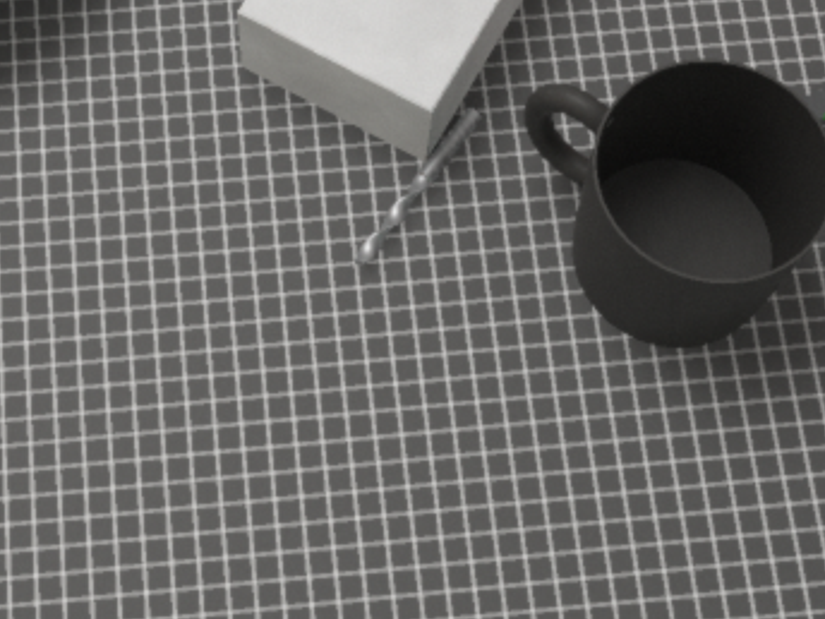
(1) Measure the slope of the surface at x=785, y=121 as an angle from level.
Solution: 88°
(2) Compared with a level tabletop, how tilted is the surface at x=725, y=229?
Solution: 0°
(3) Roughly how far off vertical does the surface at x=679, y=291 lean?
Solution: 1°
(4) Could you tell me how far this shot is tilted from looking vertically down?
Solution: 19°
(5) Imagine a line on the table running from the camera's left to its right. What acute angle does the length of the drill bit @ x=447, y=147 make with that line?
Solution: 55°
